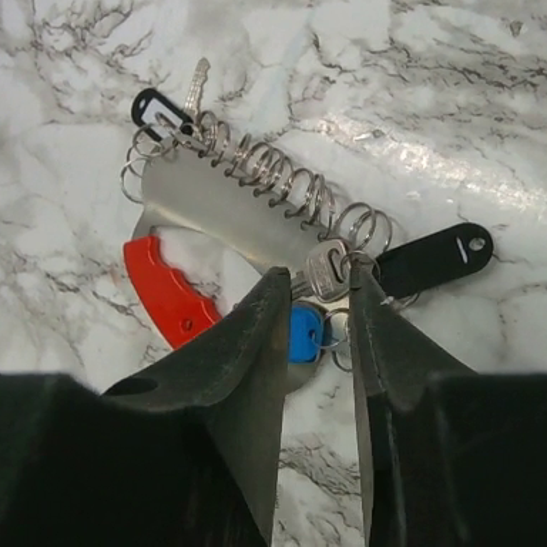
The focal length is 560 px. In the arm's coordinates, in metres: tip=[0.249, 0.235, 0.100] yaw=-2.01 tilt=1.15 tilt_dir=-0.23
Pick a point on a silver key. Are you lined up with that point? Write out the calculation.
Silver key: pixel (324, 279)
Where the gripper would land, going straight down: (418, 301)
Error right in the image ≈ -0.037 m
Error up in the image ≈ 0.010 m
Image right, in the arm's axes = (cos(yaw), sin(yaw)) = (cos(-2.01), sin(-2.01)) = (-0.425, -0.905)
Image up, in the arm's axes = (-sin(yaw), cos(yaw)) = (0.905, -0.425)
Move = error right * image right + error up * image up = -0.037 * (-0.425, -0.905) + 0.010 * (0.905, -0.425) = (0.025, 0.029) m
New position = tip + move = (0.249, 0.235) + (0.025, 0.029) = (0.274, 0.264) m
Length of the move = sqrt(0.025^2 + 0.029^2) = 0.038 m
Lined up (within 0.02 m)? 0.038 >= 0.02, so no
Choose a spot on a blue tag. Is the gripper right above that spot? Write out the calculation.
Blue tag: pixel (306, 329)
Where the gripper would land, going straight down: (418, 301)
Error right in the image ≈ -0.044 m
Error up in the image ≈ -0.010 m
Image right, in the arm's axes = (cos(yaw), sin(yaw)) = (cos(-2.01), sin(-2.01)) = (-0.425, -0.905)
Image up, in the arm's axes = (-sin(yaw), cos(yaw)) = (0.905, -0.425)
Move = error right * image right + error up * image up = -0.044 * (-0.425, -0.905) + (-0.010) * (0.905, -0.425) = (0.010, 0.044) m
New position = tip + move = (0.249, 0.235) + (0.010, 0.044) = (0.259, 0.279) m
Length of the move = sqrt(0.010^2 + 0.044^2) = 0.045 m
Lined up (within 0.02 m)? 0.045 >= 0.02, so no
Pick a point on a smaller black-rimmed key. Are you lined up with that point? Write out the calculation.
Smaller black-rimmed key: pixel (446, 255)
Where the gripper would land, going straight down: (418, 301)
Error right in the image ≈ 0.015 m
Error up in the image ≈ 0.016 m
Image right, in the arm's axes = (cos(yaw), sin(yaw)) = (cos(-2.01), sin(-2.01)) = (-0.425, -0.905)
Image up, in the arm's axes = (-sin(yaw), cos(yaw)) = (0.905, -0.425)
Move = error right * image right + error up * image up = 0.015 * (-0.425, -0.905) + 0.016 * (0.905, -0.425) = (0.008, -0.020) m
New position = tip + move = (0.249, 0.235) + (0.008, -0.020) = (0.257, 0.215) m
Length of the move = sqrt(0.008^2 + (-0.020)^2) = 0.022 m
Lined up (within 0.02 m)? 0.022 >= 0.02, so no
